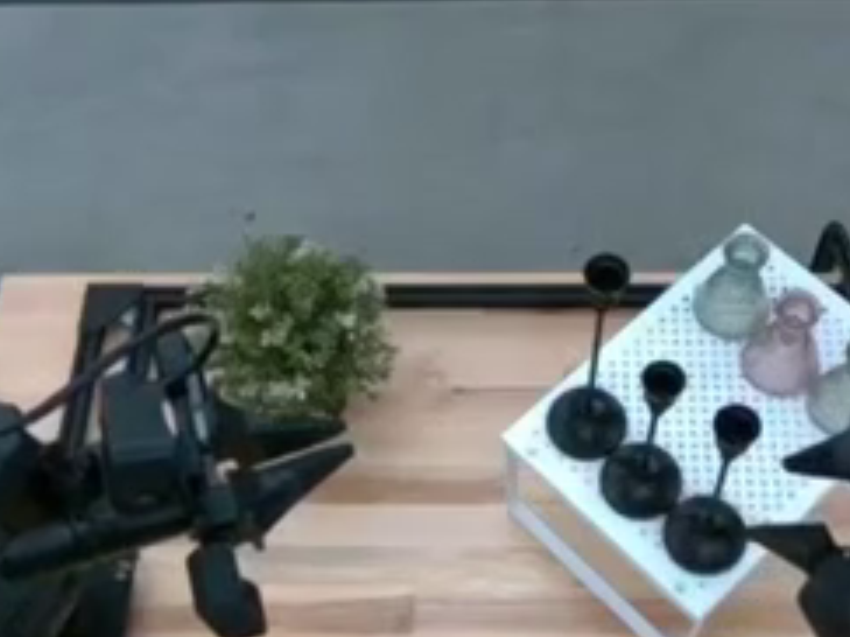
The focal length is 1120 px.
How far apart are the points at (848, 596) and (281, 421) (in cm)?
33.9
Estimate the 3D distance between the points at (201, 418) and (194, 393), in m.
0.03
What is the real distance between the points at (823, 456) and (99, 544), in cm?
45.5
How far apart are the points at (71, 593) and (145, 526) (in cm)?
37.2
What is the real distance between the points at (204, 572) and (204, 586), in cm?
0.8
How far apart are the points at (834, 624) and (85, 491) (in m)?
0.43
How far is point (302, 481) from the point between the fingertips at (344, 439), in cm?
3.4
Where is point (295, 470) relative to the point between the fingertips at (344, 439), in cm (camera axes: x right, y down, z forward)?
-2.4, 1.8, -1.8
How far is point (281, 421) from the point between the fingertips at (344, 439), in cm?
3.7
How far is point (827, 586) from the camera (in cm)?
64.3
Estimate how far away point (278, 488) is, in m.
0.62
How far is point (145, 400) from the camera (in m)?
0.57
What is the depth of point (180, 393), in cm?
65.3
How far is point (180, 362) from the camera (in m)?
0.63
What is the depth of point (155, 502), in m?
0.60
